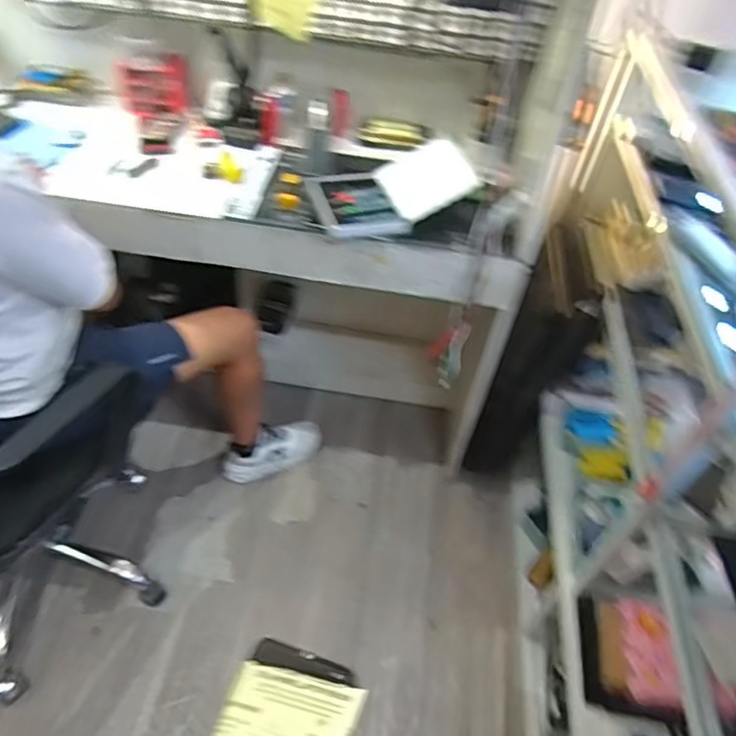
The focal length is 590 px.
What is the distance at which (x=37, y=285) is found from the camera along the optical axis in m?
0.896

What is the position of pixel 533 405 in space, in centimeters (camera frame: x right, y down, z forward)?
(41.6, 9.5, 148.9)

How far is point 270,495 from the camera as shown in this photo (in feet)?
5.286

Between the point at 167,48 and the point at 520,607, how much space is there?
152.1 centimetres

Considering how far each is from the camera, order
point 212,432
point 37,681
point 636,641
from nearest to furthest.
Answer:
point 636,641 < point 37,681 < point 212,432

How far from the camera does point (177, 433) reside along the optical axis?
173.3cm

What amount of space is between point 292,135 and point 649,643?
4.140ft

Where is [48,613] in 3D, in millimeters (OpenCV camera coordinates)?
(-736, 566, 1363)

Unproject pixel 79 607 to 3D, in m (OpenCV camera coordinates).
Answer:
(-0.666, 0.553, 1.368)

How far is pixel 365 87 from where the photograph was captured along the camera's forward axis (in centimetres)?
151.0

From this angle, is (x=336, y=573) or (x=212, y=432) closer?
(x=336, y=573)

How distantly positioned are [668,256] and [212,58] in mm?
1025

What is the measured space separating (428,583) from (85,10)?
1524mm

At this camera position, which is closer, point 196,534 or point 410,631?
point 410,631

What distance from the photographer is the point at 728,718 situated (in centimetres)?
81.2

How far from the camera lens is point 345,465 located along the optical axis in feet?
5.518

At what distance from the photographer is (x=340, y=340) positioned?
72.37 inches

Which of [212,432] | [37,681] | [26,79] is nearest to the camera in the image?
[37,681]

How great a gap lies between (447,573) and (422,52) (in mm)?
1209

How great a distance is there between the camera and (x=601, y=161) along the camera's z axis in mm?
1488

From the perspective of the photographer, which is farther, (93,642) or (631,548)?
(93,642)

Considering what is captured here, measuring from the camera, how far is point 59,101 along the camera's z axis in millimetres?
1388

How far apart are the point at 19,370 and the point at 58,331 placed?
98 mm
